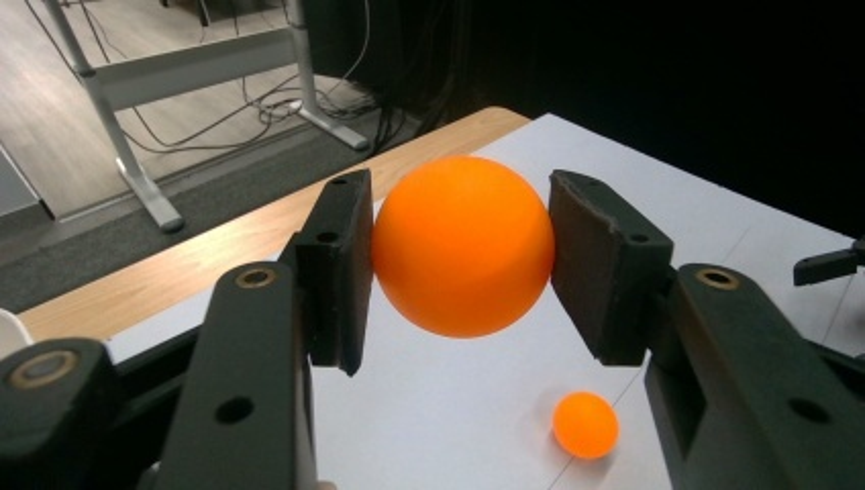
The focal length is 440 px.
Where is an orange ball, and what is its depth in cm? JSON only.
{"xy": [584, 417], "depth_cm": 27.2}
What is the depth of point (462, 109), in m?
1.68
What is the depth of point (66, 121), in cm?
202.9
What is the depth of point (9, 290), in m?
1.25
